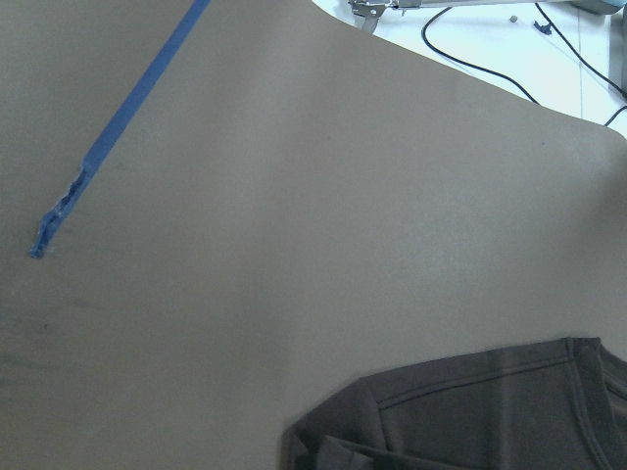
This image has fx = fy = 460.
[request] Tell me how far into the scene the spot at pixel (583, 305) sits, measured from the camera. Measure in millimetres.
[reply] about 296 mm
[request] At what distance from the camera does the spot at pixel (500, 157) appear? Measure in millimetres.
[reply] about 336 mm
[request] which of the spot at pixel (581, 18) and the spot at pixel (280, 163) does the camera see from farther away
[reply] the spot at pixel (581, 18)
